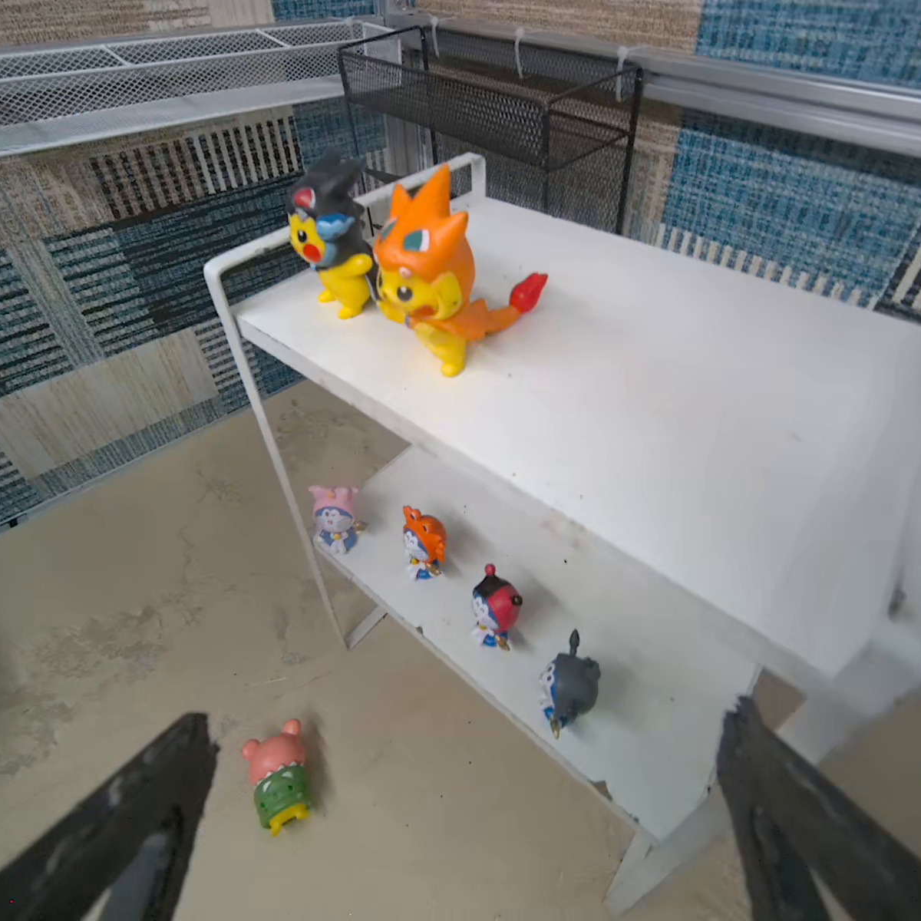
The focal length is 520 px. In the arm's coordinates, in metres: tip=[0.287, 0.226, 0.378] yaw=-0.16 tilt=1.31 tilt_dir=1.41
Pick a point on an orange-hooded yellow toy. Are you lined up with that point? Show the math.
Orange-hooded yellow toy: pixel (422, 251)
Going straight down, the gripper lands: below the picture
Offset right in the picture ≈ -0.013 m
Offset up in the picture ≈ 0.146 m
Picture right, in the arm's axes = (cos(yaw), sin(yaw)) = (cos(-0.16), sin(-0.16)) = (0.987, -0.159)
Picture up, in the arm's axes = (-sin(yaw), cos(yaw)) = (0.159, 0.987)
Move = offset right × picture right + offset up × picture up = -0.013 × (0.987, -0.159) + 0.146 × (0.159, 0.987) = (0.010, 0.146) m
New position = tip + move = (0.287, 0.226) + (0.010, 0.146) = (0.297, 0.372) m
Length of the move = √(0.010² + 0.146²) = 0.146 m
Lined up (within 0.02 m)? 0.146 ≥ 0.02, so no
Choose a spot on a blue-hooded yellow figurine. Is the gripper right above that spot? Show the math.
Blue-hooded yellow figurine: pixel (325, 216)
Going straight down, the gripper lands: below the picture
Offset right in the picture ≈ -0.057 m
Offset up in the picture ≈ 0.191 m
Picture right, in the arm's axes = (cos(yaw), sin(yaw)) = (cos(-0.16), sin(-0.16)) = (0.987, -0.159)
Picture up, in the arm's axes = (-sin(yaw), cos(yaw)) = (0.159, 0.987)
Move = offset right × picture right + offset up × picture up = -0.057 × (0.987, -0.159) + 0.191 × (0.159, 0.987) = (-0.026, 0.198) m
New position = tip + move = (0.287, 0.226) + (-0.026, 0.198) = (0.261, 0.424) m
Length of the move = √((-0.026)² + 0.198²) = 0.200 m
Lined up (within 0.02 m)? 0.200 ≥ 0.02, so no
